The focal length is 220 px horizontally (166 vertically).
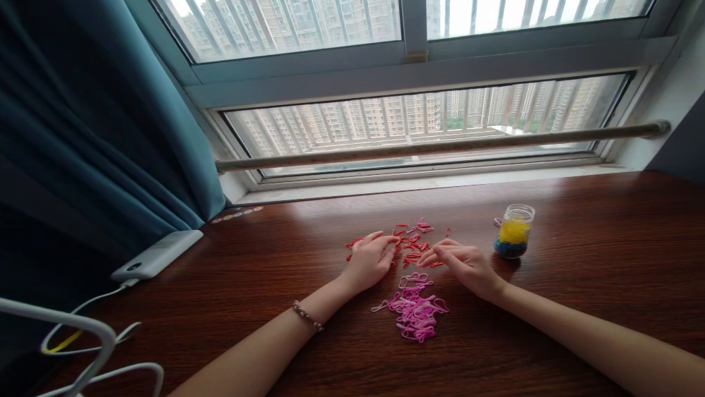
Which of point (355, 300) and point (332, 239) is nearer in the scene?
point (355, 300)

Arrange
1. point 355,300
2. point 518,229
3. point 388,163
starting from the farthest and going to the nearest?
1. point 388,163
2. point 355,300
3. point 518,229

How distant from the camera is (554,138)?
473 millimetres

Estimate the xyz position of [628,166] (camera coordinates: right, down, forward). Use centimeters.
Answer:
(79.6, -12.6, 50.2)

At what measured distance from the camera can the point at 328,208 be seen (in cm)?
61.7

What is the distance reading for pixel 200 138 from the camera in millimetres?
562

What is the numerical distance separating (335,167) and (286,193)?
195 millimetres

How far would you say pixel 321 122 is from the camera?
1.681 meters

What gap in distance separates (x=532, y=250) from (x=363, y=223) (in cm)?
34.0

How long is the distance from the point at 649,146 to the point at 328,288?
2.903 feet

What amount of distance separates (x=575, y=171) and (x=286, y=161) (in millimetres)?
837

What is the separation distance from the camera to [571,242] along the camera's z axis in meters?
0.322

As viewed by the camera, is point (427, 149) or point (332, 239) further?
point (427, 149)

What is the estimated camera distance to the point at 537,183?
1.735 feet

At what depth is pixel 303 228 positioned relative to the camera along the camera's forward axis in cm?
55.5

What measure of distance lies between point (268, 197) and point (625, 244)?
0.855 m

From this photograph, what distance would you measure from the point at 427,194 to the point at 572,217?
0.326m

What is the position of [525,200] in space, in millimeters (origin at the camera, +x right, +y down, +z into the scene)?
(421, 7, 471)

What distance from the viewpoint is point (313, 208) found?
632 millimetres

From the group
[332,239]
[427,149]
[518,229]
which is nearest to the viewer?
[518,229]

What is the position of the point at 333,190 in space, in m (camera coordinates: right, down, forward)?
(-0.055, -0.034, 0.710)

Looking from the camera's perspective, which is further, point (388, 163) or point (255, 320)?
point (388, 163)

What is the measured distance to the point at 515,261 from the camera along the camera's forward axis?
0.323 metres
